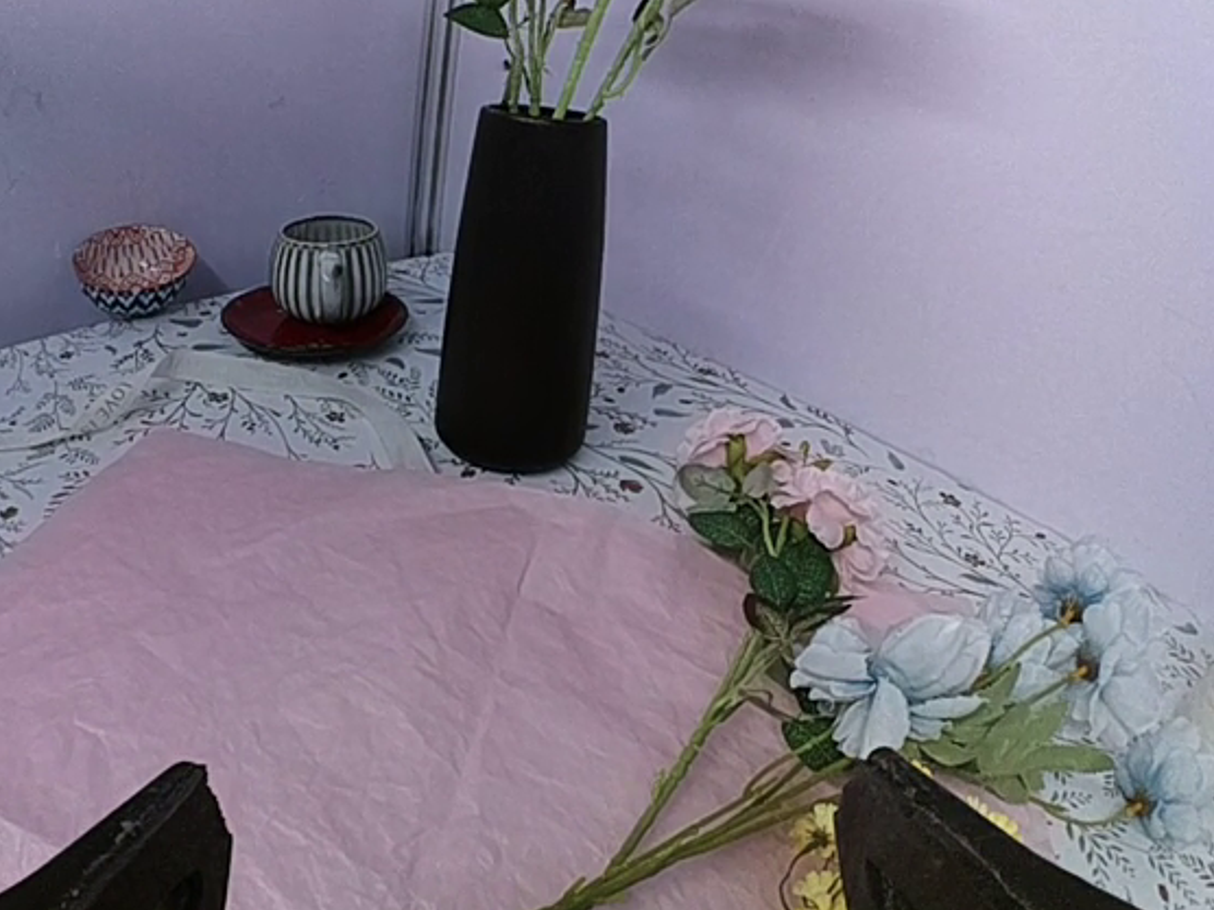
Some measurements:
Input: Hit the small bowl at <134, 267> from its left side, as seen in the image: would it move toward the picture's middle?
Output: yes
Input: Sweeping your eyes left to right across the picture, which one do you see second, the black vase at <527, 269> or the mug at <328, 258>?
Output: the black vase
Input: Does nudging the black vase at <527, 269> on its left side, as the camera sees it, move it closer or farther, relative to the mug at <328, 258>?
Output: farther
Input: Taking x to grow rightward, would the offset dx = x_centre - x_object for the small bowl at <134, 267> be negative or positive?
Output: positive
